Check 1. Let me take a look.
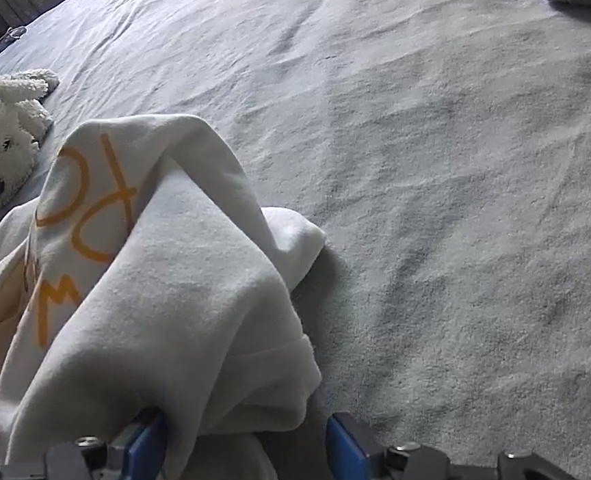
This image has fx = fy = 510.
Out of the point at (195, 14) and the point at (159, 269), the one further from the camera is the point at (195, 14).
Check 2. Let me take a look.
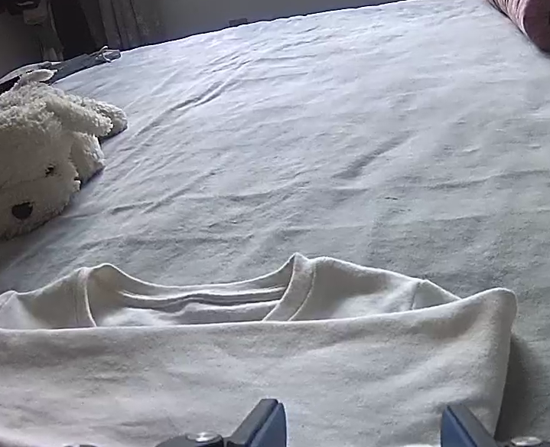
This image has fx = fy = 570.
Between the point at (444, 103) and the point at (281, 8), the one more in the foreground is the point at (444, 103).
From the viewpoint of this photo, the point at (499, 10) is 97.8cm away.
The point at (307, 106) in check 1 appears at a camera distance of 31.9cm.
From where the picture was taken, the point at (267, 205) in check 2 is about 41.9cm away.
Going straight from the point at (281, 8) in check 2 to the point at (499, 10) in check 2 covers 150.0cm.
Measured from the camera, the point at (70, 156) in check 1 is 16.9cm away.
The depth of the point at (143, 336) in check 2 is 29.2cm.
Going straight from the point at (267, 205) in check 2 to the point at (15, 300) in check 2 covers 19.3cm.
